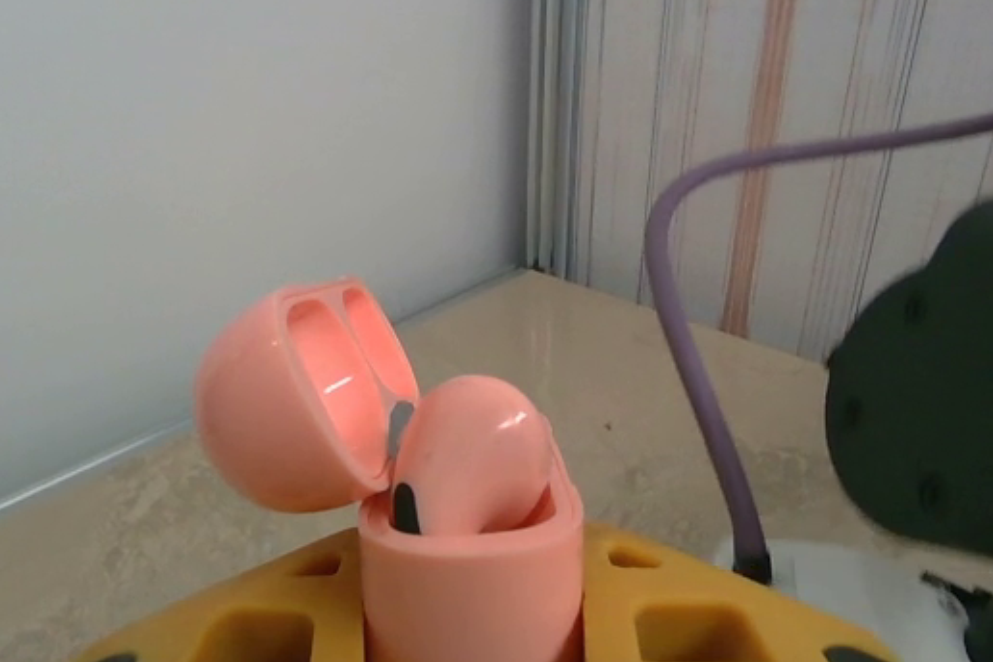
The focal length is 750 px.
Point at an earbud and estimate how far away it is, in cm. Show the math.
Pixel: (470, 474)
Edges: (397, 455), (553, 455)
Apparent span = 553 − 397 = 156 px
Real span ≈ 1.5 cm
Depth = focal length × real span ÷ apparent span = 750 × 1.5 ÷ 156 = 7.2 cm
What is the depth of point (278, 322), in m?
0.065
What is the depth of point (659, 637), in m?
0.069
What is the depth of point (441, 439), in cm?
6.9
